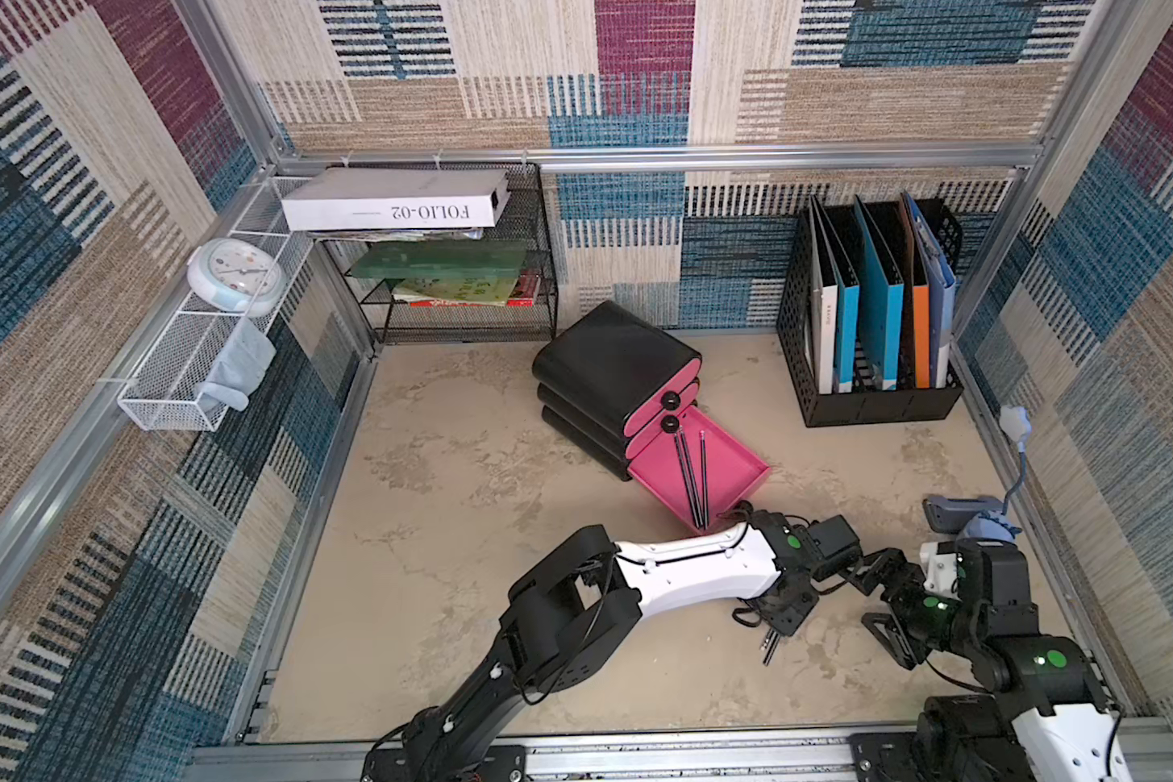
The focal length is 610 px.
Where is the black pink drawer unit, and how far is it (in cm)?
(633, 409), 88.5 cm
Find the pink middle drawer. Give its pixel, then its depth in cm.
(650, 430), 94.8 cm
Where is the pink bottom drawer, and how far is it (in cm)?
(734, 467), 101.9 cm
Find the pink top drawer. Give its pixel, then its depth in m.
(670, 389), 0.924 m
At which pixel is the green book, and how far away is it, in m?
(392, 263), 1.000 m
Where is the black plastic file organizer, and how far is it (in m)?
(858, 325), 0.920 m
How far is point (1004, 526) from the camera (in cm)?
85.2
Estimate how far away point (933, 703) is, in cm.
69.3
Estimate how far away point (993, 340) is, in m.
1.15
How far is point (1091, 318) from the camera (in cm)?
89.3
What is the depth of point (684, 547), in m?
0.59
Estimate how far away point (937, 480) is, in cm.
101.4
